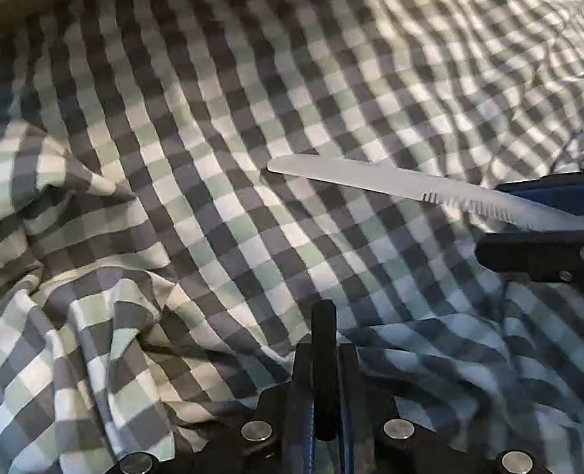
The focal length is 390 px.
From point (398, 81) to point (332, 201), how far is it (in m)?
0.08

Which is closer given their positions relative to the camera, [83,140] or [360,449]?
[360,449]

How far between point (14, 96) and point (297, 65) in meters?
0.15

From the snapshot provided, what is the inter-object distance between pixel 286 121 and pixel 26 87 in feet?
0.45

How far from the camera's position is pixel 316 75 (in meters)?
0.19

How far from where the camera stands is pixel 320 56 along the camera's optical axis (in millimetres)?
191

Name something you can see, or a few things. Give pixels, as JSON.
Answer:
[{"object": "hair tie", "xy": [324, 336]}]

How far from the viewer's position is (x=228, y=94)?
18.1cm

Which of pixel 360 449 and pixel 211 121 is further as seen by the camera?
pixel 211 121

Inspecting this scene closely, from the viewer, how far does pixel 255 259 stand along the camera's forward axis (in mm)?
166

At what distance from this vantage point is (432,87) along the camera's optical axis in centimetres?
20.2

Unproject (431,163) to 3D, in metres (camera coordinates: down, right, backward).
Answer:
(-0.040, 0.074, -0.194)

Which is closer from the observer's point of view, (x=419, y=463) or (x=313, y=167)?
(x=419, y=463)

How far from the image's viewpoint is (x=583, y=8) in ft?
0.77

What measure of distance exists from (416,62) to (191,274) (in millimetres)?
169

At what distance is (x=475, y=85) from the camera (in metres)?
0.20

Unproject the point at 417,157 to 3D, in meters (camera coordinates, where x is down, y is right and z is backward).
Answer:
(-0.043, 0.066, -0.193)

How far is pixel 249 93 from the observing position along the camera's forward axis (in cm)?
18.4
